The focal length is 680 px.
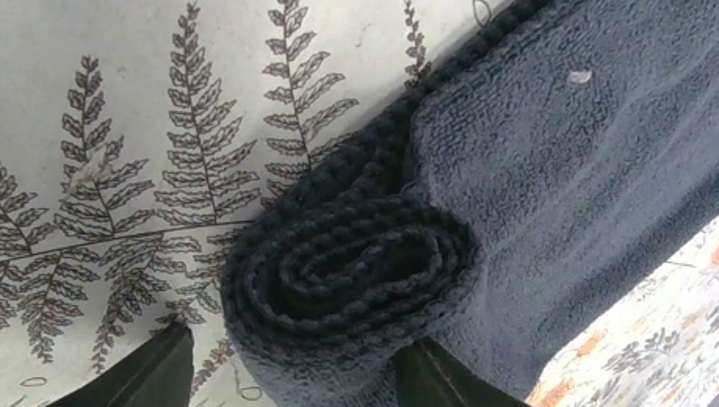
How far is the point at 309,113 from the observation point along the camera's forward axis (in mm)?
132

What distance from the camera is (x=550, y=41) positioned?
0.15 m

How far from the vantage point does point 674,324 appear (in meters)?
0.42

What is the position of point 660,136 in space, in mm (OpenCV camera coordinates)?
(88, -19, 208)

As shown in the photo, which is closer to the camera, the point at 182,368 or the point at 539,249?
the point at 182,368

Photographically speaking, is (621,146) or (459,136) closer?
(459,136)

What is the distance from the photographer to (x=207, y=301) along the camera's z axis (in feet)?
0.47

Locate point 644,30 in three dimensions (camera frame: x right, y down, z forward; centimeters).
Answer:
(6.8, -4.1, 17.1)

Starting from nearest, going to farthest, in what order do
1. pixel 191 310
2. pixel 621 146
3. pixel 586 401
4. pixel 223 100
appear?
1. pixel 223 100
2. pixel 191 310
3. pixel 621 146
4. pixel 586 401

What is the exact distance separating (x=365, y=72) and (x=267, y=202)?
0.107 feet

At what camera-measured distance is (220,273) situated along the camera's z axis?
14.2 centimetres

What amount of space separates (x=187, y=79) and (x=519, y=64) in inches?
2.95

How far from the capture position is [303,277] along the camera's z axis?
0.444 ft

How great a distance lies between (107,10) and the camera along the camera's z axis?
96 millimetres

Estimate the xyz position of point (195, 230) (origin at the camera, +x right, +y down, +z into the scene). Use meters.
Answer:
(-0.032, 0.005, 0.130)

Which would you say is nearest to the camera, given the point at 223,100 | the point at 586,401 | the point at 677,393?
the point at 223,100

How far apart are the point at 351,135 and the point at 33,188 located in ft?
0.21

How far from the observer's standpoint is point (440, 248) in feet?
0.46

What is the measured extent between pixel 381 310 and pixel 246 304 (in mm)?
27

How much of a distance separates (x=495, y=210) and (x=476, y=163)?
0.02m

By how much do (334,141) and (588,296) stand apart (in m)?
0.14

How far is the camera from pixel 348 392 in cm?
14.5

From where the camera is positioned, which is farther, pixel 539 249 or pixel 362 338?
pixel 539 249
